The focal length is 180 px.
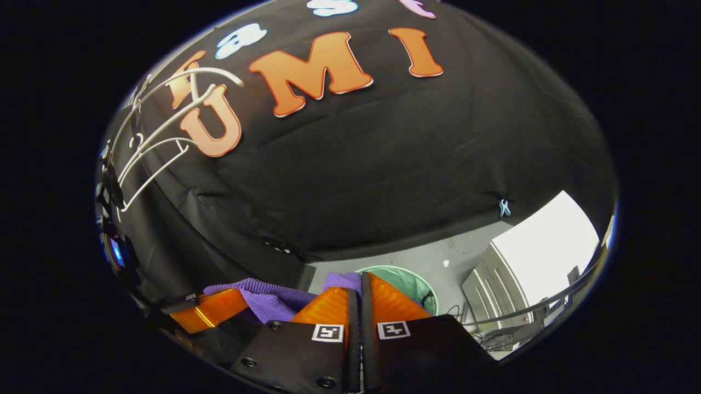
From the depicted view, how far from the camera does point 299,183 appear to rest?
0.722 m

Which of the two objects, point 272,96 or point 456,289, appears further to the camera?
point 456,289

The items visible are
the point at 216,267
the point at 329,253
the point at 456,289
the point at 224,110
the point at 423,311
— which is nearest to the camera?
the point at 423,311

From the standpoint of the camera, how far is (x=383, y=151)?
2.175ft

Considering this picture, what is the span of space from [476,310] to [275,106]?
1.330 meters

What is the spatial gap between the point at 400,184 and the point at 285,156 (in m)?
0.514

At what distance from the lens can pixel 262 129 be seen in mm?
529

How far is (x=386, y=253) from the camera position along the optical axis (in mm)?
1197

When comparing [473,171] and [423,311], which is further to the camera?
[473,171]

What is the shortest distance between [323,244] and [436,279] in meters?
0.776

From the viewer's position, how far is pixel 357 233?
3.323 feet

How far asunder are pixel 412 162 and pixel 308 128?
1.483 ft

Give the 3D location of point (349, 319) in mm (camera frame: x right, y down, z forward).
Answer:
(-2, 66, 67)

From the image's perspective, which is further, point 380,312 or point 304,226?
point 304,226

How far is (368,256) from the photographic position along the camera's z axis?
121.3 centimetres

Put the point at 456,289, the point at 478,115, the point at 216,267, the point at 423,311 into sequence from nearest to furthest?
the point at 423,311, the point at 478,115, the point at 216,267, the point at 456,289

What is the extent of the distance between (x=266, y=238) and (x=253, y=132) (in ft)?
2.291

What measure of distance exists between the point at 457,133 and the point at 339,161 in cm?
53.8

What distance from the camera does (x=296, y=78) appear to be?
42.2cm

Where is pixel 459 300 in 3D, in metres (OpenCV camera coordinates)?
(0.635, 0.670, 0.730)

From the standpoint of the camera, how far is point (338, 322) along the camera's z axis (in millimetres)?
65

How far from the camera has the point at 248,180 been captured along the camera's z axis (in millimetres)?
674

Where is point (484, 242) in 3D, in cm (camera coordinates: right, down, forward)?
(94.3, 33.3, 95.5)
